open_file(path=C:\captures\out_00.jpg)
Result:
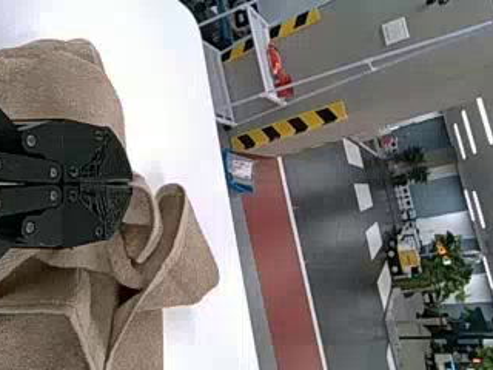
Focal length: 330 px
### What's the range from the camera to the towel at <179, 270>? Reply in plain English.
The camera is 0.3 metres from the towel at <179, 270>.

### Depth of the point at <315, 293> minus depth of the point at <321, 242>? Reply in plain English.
My estimate is -0.6 metres.

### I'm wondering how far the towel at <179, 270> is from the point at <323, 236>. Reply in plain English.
approx 3.7 metres

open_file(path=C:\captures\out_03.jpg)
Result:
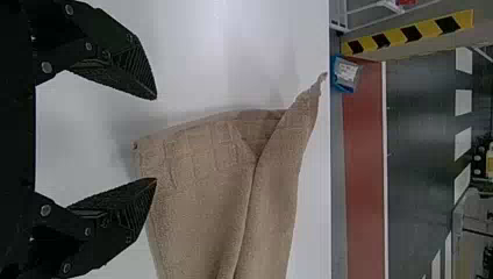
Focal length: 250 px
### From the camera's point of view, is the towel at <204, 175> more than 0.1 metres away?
Yes

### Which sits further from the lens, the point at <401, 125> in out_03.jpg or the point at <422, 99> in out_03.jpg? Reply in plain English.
The point at <422, 99> in out_03.jpg is further away.

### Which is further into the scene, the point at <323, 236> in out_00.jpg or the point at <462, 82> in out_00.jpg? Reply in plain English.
Probably the point at <323, 236> in out_00.jpg.

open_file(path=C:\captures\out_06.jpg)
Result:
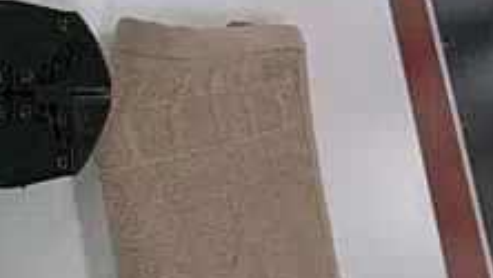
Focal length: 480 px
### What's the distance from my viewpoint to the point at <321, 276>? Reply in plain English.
Estimated at 0.3 metres.

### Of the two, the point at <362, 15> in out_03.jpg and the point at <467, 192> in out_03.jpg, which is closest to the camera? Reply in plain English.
Should be the point at <362, 15> in out_03.jpg.

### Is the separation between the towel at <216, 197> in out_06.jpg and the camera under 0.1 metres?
No

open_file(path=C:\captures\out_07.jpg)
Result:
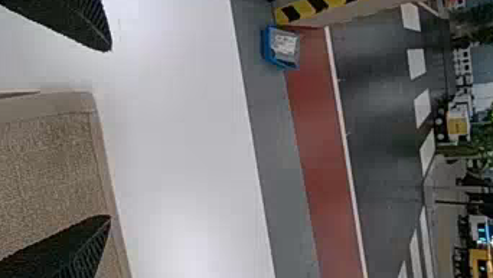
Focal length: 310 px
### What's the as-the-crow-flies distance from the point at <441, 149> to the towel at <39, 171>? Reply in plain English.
It comes to 8.6 metres.

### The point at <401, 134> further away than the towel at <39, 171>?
Yes

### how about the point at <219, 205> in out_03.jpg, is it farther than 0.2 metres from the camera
Yes

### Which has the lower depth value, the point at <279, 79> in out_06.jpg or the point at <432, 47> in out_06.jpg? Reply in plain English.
Pretty sure it's the point at <279, 79> in out_06.jpg.

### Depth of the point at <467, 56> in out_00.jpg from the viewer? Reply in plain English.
About 1.7 metres from the camera.

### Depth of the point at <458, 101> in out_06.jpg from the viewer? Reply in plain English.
2.9 metres or so.

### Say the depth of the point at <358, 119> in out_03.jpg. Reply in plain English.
Looks like 2.3 metres.

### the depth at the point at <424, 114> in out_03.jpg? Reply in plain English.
3.6 metres.

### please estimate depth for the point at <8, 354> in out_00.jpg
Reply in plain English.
Its depth is about 0.2 metres.

